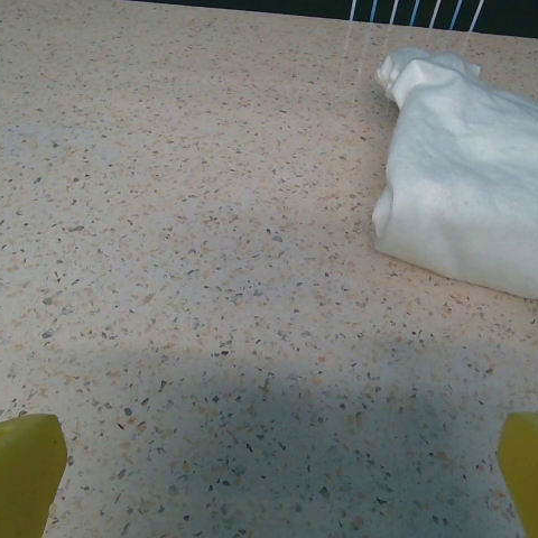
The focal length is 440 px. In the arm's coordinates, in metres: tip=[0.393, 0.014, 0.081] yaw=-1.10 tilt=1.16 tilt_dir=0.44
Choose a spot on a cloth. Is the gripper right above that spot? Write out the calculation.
Cloth: pixel (504, 196)
Spot straight below the gripper: (263, 511)
Error right in the image ≈ 0.099 m
Error up in the image ≈ 0.112 m
Image right, in the arm's axes = (cos(yaw), sin(yaw)) = (cos(-1.10), sin(-1.10)) = (0.454, -0.891)
Image up, in the arm's axes = (-sin(yaw), cos(yaw)) = (0.891, 0.454)
Move = error right × image right + error up × image up = 0.099 × (0.454, -0.891) + 0.112 × (0.891, 0.454) = (0.145, -0.037) m
Target = tip + move = (0.393, 0.014) + (0.145, -0.037) = (0.538, -0.023) m
Distance to move = √(0.145² + (-0.037)²) = 0.150 m
Lined up (within 0.02 m)? 0.150 ≥ 0.02, so no
